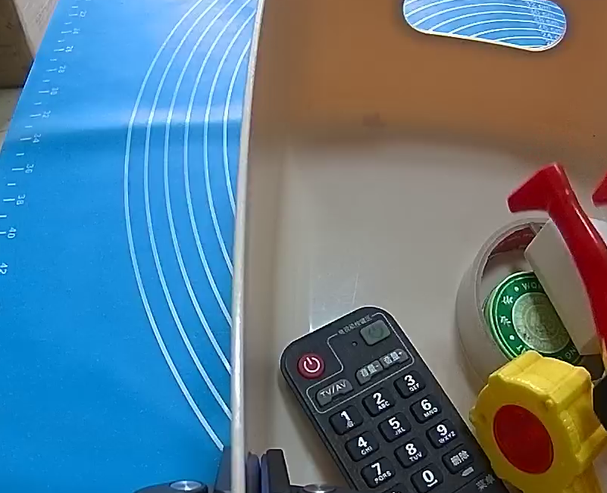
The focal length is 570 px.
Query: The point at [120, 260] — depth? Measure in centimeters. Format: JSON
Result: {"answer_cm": 24.0}
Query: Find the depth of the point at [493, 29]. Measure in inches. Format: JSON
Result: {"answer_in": 14.3}
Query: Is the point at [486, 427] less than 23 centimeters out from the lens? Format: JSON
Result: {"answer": true}
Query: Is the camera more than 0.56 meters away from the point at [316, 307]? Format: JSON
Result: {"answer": false}
